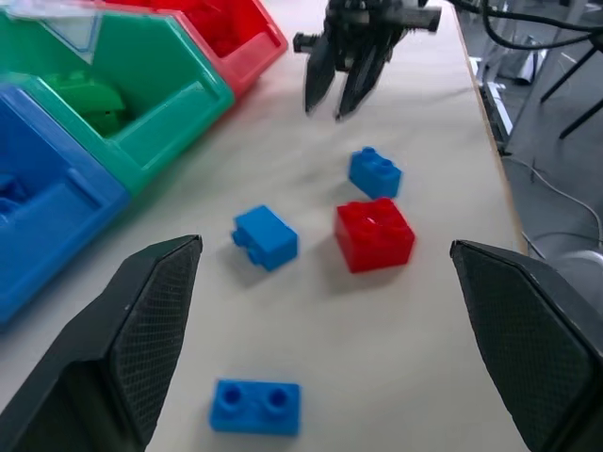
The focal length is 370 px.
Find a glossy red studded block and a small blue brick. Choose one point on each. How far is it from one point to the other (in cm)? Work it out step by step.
Glossy red studded block: pixel (373, 234), depth: about 18.3 cm
Small blue brick: pixel (246, 407), depth: about 13.0 cm
Difference in the image plane: about 8.1 cm
Depth difference = 18.3 - 13.0 = 5.3 cm
Straight-line distance = sqrt(difference in the image plane^2 + depth difference^2) = sqrt(8.1^2 + 5.3^2) = 9.7 cm
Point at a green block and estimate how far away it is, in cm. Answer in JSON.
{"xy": [138, 146], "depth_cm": 20.5}
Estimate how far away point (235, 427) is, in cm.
12.9
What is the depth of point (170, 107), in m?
0.233
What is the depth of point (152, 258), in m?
0.077
